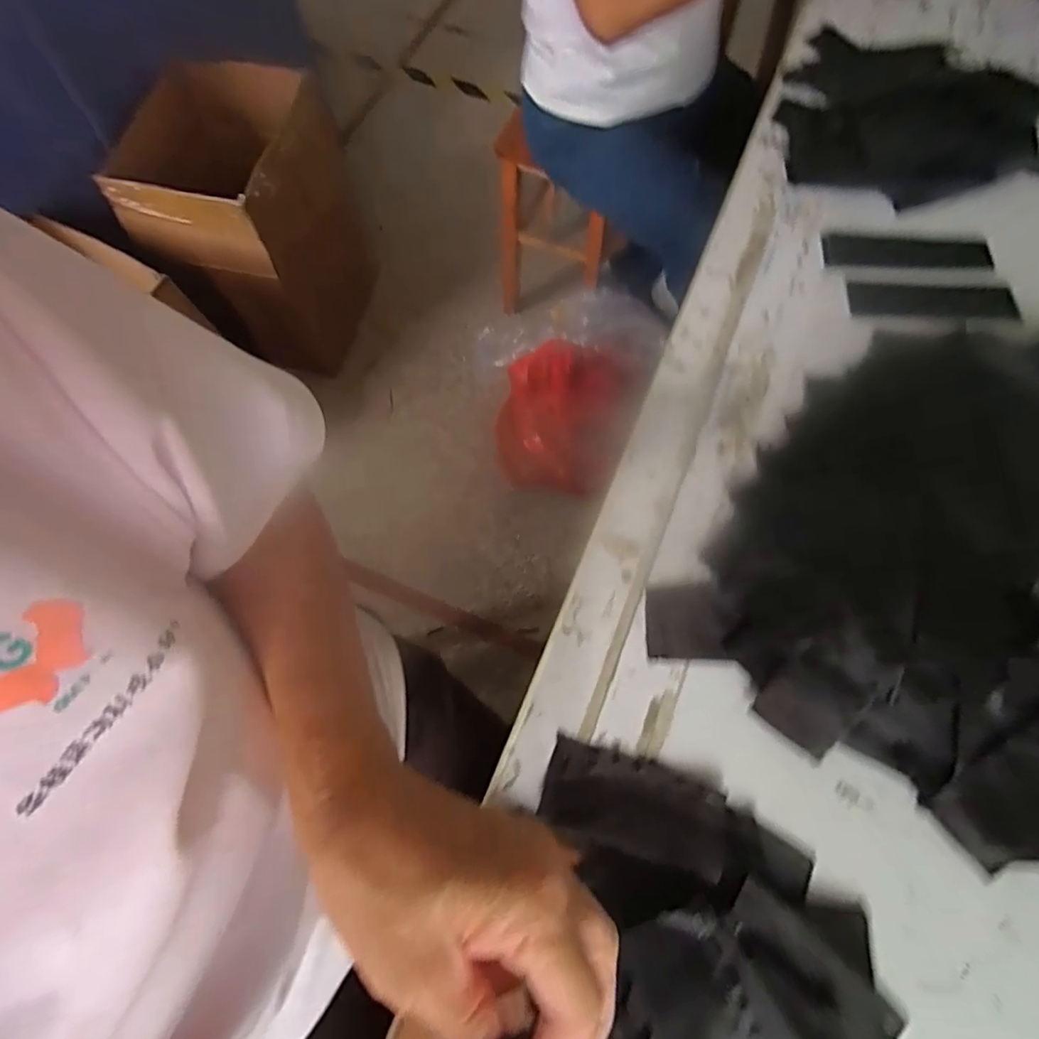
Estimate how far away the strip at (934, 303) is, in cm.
51.0
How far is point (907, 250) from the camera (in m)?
0.53
